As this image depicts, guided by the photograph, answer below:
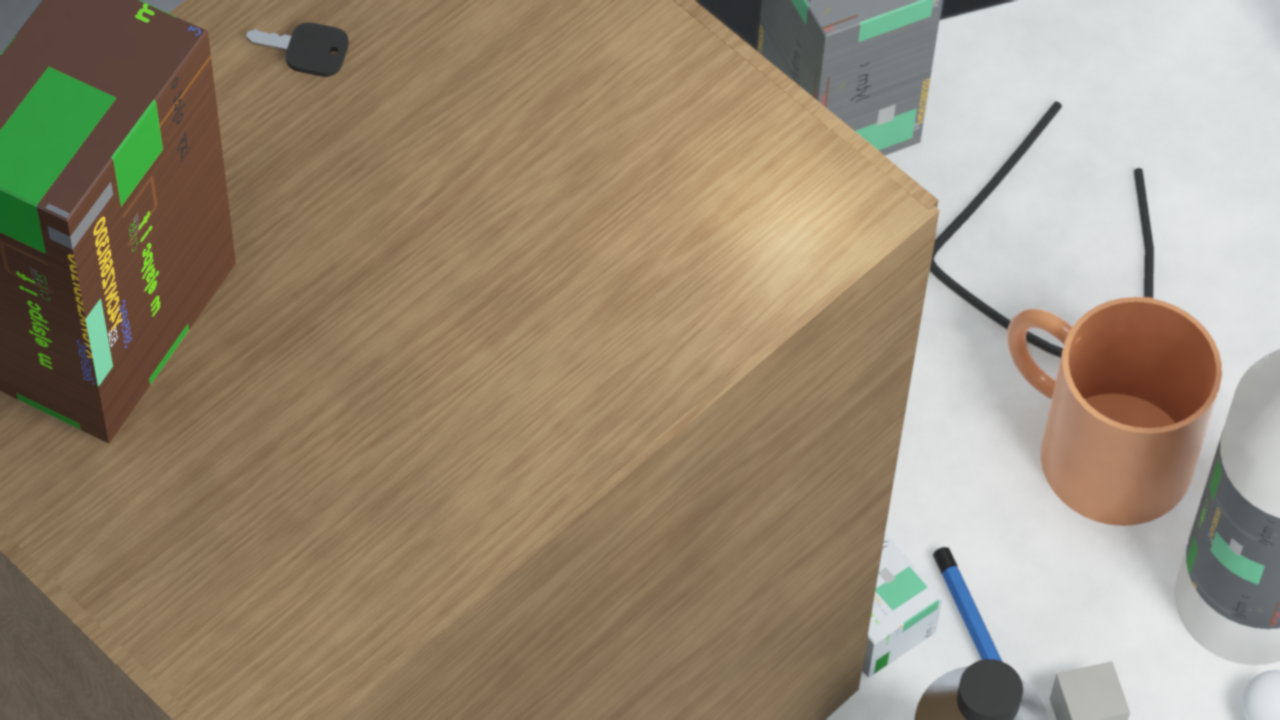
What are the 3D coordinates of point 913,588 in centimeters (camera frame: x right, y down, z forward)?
(13.7, 11.5, 188.8)

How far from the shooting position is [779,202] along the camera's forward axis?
1530 mm

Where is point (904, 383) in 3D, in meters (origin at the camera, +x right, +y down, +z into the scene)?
(0.115, 0.010, 1.640)

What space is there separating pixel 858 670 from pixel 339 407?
1.584ft

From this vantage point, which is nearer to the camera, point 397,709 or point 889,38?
point 397,709

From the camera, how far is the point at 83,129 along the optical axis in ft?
4.43

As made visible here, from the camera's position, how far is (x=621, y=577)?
153.2 centimetres

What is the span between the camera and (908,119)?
205.1 centimetres

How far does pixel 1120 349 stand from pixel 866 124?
194 millimetres

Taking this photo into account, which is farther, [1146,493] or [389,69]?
[1146,493]

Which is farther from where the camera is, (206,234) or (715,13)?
(715,13)

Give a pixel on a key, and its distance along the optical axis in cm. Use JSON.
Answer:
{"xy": [308, 47], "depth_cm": 156.1}

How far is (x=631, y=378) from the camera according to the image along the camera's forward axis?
148.5 cm

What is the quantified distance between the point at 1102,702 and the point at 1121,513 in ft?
0.39

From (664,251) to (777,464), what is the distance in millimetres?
121

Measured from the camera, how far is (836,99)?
78.79 inches

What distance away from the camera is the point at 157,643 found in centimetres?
141.8

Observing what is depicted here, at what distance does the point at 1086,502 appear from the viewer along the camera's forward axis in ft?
6.38
